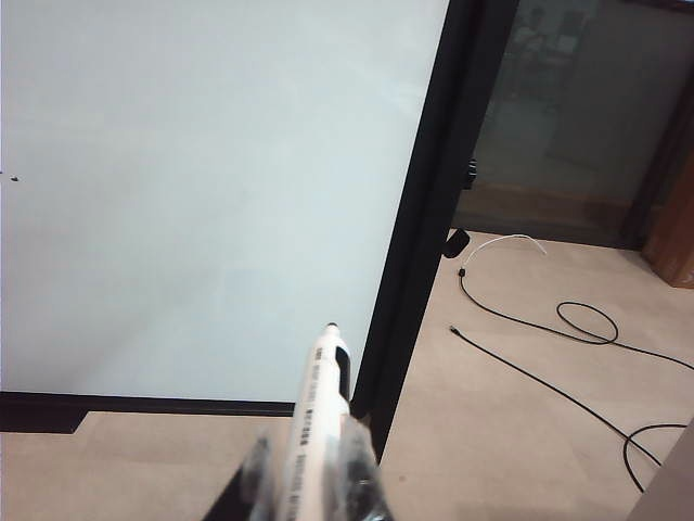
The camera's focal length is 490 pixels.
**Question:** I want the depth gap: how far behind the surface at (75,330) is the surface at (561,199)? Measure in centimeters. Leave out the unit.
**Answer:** 213

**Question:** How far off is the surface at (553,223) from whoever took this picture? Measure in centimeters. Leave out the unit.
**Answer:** 255

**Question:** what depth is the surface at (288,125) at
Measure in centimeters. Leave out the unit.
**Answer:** 31

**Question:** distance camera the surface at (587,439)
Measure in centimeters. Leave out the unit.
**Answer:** 137

